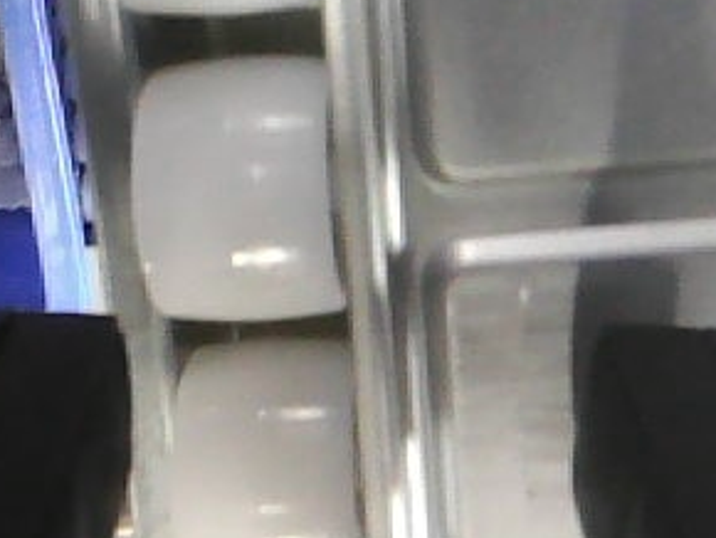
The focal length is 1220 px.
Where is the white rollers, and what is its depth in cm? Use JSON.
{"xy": [235, 183], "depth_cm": 12.3}
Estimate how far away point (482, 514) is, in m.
0.13
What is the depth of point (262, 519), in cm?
13.8
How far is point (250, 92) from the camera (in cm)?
12.4
